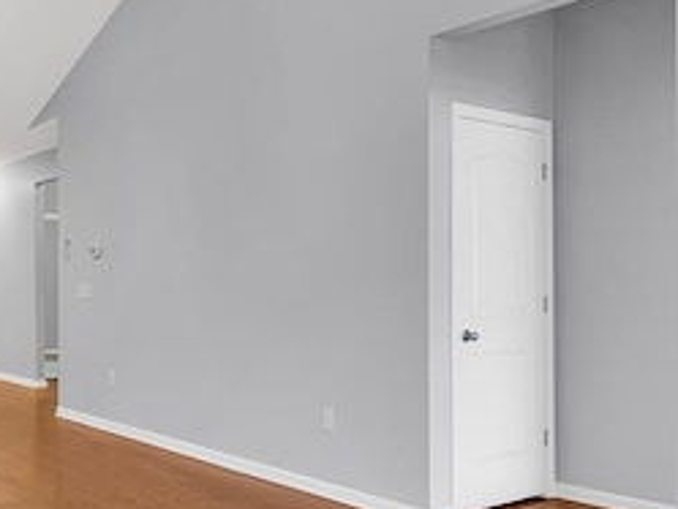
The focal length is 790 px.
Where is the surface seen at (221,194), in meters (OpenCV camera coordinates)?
(-0.76, -0.37, 4.97)

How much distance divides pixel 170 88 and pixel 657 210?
119 inches

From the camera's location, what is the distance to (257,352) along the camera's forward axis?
470 centimetres

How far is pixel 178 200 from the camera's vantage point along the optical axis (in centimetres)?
531

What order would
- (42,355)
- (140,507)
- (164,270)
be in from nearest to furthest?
1. (140,507)
2. (164,270)
3. (42,355)

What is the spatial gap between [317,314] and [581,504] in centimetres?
171

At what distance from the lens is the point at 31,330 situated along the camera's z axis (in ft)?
27.3

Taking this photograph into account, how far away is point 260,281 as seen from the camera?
15.4 feet

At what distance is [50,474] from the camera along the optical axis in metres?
4.43

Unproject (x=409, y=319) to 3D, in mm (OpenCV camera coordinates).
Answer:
(298, 320, 3971)

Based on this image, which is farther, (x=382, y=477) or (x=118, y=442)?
(x=118, y=442)

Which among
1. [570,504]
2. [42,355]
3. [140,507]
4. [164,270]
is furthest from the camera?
[42,355]

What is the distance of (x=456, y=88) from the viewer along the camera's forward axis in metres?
4.13

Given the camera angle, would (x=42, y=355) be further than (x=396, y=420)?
Yes

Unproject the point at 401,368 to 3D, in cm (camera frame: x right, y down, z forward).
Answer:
(26, 56, 399)

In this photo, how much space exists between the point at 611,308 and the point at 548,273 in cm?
35

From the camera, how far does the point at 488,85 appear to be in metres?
4.34

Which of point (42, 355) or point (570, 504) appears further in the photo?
point (42, 355)

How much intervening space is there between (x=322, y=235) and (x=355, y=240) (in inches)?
8.9

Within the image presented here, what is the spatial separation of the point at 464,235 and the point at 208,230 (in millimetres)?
1682

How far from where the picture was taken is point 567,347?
471 centimetres

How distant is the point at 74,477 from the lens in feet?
14.4

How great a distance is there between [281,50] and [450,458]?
240cm
